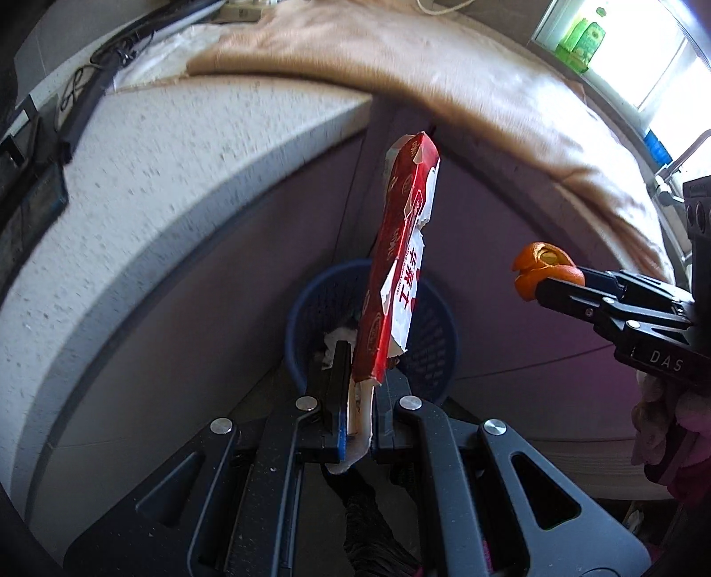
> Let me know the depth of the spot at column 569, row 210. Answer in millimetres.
181 mm.
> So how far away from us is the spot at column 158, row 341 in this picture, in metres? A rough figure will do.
0.17 m.
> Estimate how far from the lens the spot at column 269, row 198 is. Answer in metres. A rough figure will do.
0.20 m.
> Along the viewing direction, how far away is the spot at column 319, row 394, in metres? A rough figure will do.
0.08 m.
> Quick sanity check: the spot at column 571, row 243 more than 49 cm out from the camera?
No.
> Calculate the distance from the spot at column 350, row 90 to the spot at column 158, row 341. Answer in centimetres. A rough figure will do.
24 cm.
